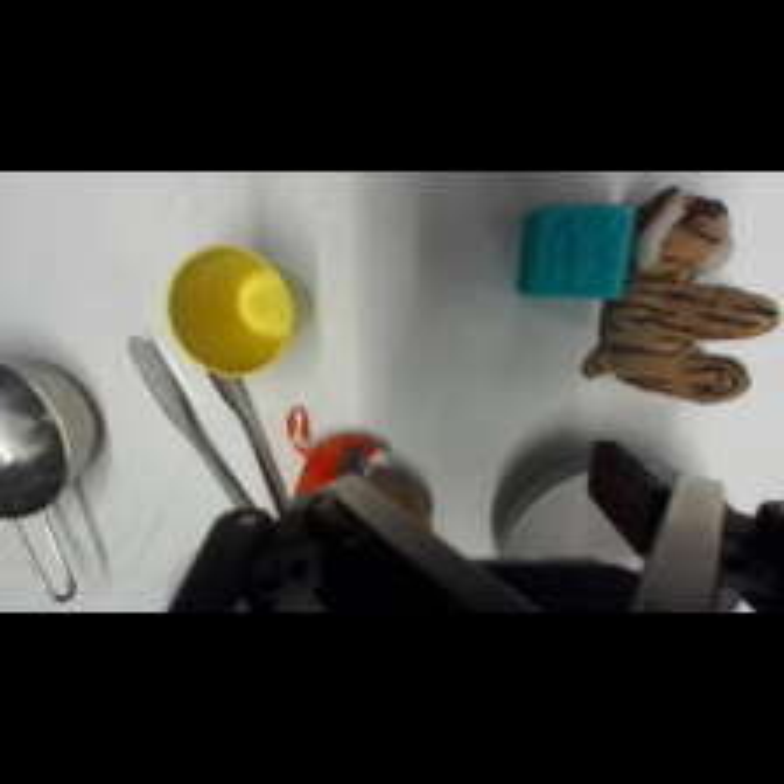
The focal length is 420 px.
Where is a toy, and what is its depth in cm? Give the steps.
Position in the image: (649, 337)
Opposite edges: (664, 392), (727, 214)
Apparent span = √((727 - 664)² + (392 - 214)²) = 189 px
True span ≈ 11.2 cm
Depth = focal length · true span / apparent span = 420 · 11.2 / 189 = 24.9 cm
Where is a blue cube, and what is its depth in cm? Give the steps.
Position in the image: (568, 250)
Opposite edges: (573, 294), (578, 206)
Apparent span = √((578 - 573)² + (294 - 206)²) = 88 px
True span ≈ 5.2 cm
Depth = focal length · true span / apparent span = 420 · 5.2 / 88 = 24.8 cm
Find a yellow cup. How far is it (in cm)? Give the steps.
Position in the image: (229, 309)
Opposite edges: (176, 274), (284, 346)
Apparent span = √((284 - 176)² + (346 - 274)²) = 130 px
True span ≈ 8.9 cm
Depth = focal length · true span / apparent span = 420 · 8.9 / 130 = 28.8 cm
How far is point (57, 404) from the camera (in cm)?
31.7
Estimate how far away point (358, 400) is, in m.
0.34
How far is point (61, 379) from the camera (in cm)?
33.6
